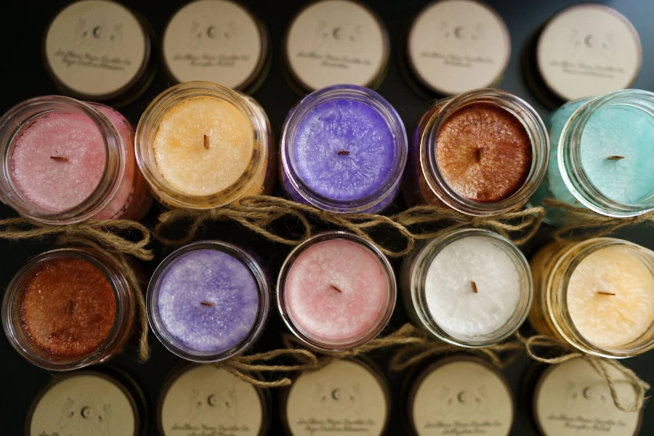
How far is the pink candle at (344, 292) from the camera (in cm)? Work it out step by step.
Opposite edges: (336, 231), (336, 351)
Actual size ≈ 7.1 cm
Size in pixels = 351 − 231 = 120 px
Focal length ≈ 710 px
Depth = focal length × actual size ÷ size in pixels = 710 × 7.1 ÷ 120 = 42.0 cm
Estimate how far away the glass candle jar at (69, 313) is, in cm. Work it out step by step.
Opposite edges: (1, 309), (134, 309)
Actual size ≈ 7.9 cm
Size in pixels = 134 − 1 = 133 px
Depth = focal length × actual size ÷ size in pixels = 710 × 7.9 ÷ 133 = 42.2 cm
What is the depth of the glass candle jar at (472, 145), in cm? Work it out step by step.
Opposite edges: (412, 152), (550, 152)
Actual size ≈ 7.9 cm
Size in pixels = 550 − 412 = 138 px
Depth = focal length × actual size ÷ size in pixels = 710 × 7.9 ÷ 138 = 40.6 cm
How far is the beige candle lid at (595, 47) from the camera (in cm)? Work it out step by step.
Opposite edges: (536, 52), (642, 52)
Actual size ≈ 7.1 cm
Size in pixels = 642 − 536 = 106 px
Depth = focal length × actual size ÷ size in pixels = 710 × 7.1 ÷ 106 = 47.6 cm
